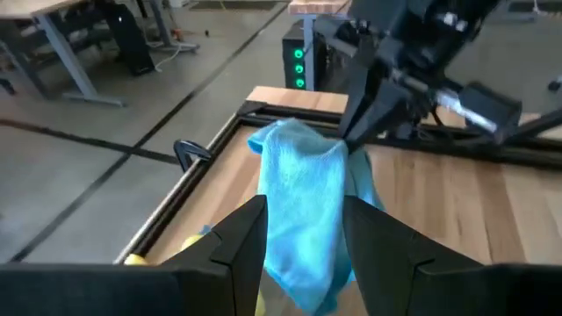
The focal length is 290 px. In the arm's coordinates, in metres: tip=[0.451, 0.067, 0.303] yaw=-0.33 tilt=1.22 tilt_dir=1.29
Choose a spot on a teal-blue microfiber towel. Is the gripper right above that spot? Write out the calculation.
Teal-blue microfiber towel: at (311, 174)
Where the gripper would land: below the picture
Gap right in the picture ≈ 0.004 m
Gap up in the picture ≈ 0.097 m
Picture right, in the arm's axes = (cos(yaw), sin(yaw)) = (cos(-0.33), sin(-0.33)) = (0.946, -0.324)
Picture up, in the arm's axes = (-sin(yaw), cos(yaw)) = (0.324, 0.946)
Move = gap right * picture right + gap up * picture up = 0.004 * (0.946, -0.324) + 0.097 * (0.324, 0.946) = (0.035, 0.090) m
Goal = tip + move = (0.451, 0.067) + (0.035, 0.090) = (0.486, 0.157) m
Length of the move = sqrt(0.035^2 + 0.090^2) = 0.097 m
Lined up (within 0.02 m)? 0.097 >= 0.02, so no
